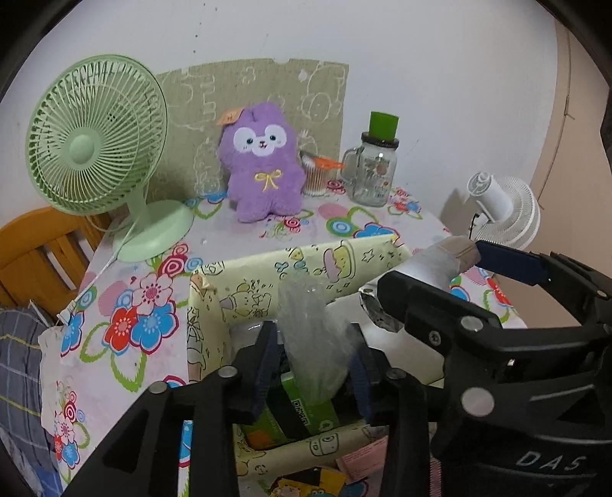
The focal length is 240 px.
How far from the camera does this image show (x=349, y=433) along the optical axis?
0.330ft

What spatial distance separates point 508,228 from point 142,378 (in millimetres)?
890

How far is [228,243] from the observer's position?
1.158ft

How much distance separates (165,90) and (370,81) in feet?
1.381

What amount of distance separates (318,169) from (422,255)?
0.361m

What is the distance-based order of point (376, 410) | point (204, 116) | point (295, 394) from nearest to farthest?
1. point (376, 410)
2. point (295, 394)
3. point (204, 116)

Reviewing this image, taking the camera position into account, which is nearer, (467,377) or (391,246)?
(467,377)

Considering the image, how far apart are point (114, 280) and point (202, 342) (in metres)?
0.276

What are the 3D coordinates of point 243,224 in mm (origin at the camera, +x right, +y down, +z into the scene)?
(-112, -74, 391)

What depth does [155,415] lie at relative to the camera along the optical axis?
0.052 m

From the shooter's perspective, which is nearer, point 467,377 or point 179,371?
point 467,377

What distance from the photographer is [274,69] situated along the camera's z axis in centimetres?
32.4

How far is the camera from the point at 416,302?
0.078m

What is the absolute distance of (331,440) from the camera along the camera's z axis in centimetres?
9.8

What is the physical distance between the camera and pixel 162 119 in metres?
0.199

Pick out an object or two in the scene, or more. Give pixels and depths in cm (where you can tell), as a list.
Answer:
- green packet (302, 409): 15.0 cm
- crumpled clear plastic bag (310, 325)
- open box (268, 268): 19.5 cm

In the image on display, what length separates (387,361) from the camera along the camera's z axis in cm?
8.5

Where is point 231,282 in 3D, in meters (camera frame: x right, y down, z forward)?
(-0.065, 0.013, 0.192)
